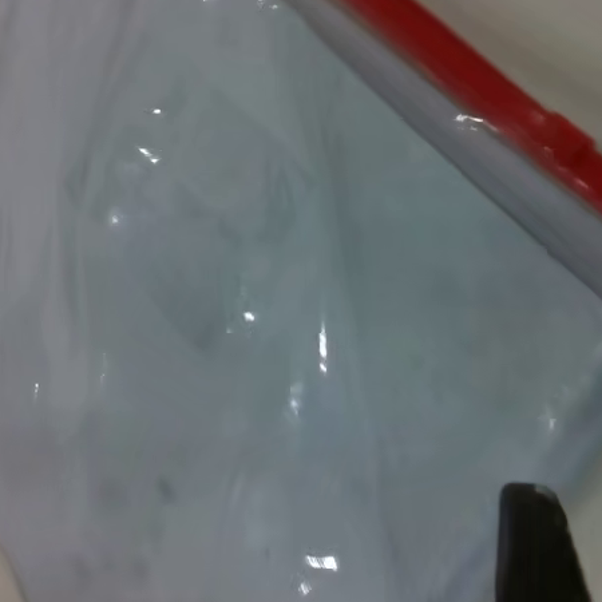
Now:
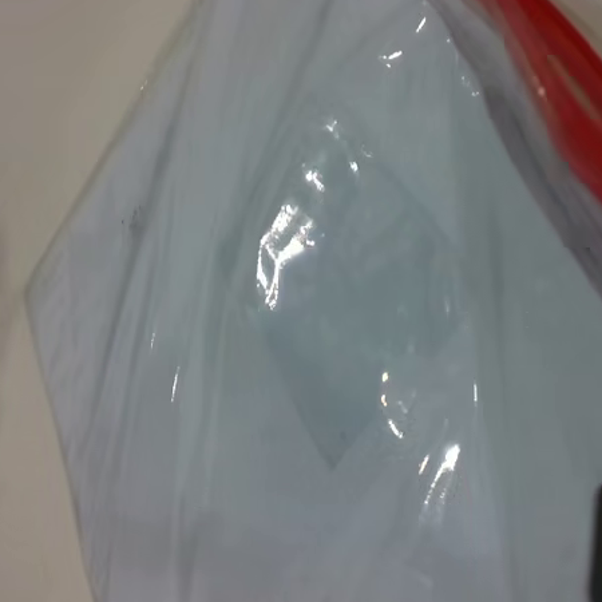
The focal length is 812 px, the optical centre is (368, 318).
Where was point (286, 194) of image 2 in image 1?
[127, 124]
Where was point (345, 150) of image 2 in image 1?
[179, 79]
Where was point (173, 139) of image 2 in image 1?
[1, 90]
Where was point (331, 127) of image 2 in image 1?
[162, 61]
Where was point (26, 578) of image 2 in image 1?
out of view
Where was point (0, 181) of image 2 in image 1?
out of view
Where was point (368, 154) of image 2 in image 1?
[201, 80]
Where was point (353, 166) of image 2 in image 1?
[188, 92]
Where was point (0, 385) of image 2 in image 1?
out of view
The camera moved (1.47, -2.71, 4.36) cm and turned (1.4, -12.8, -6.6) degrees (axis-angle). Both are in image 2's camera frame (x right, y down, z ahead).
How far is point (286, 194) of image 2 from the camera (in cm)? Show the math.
In image 1: (127, 124)
Lens distortion: small
With the camera's turn undone = (127, 124) rotated by (-1.4, 12.8, 6.6) degrees = (337, 136)
Shift in y = 136 - 194 = -58 px
Pixels from centre = 136 - 318 = -182 px
Depth = (focal length × move down - pixels from centre × move ahead) / shift = (812 × (-2.71) - (-182) × 4.36) / (-58) = (-2200.52 - (-793.52)) / (-58) = -1407 / (-58) = 24.3 cm
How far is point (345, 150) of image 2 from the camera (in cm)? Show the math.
In image 1: (179, 79)
Lens distortion: small
With the camera's turn undone = (179, 79) rotated by (-1.4, 12.8, 6.6) degrees = (390, 96)
Shift in y = 96 - 150 = -54 px
Pixels from centre = 96 - 318 = -222 px
Depth = (focal length × move down - pixels from centre × move ahead) / shift = (812 × (-2.71) - (-222) × 4.36) / (-54) = (-2200.52 - (-967.92)) / (-54) = -1232.6 / (-54) = 22.8 cm
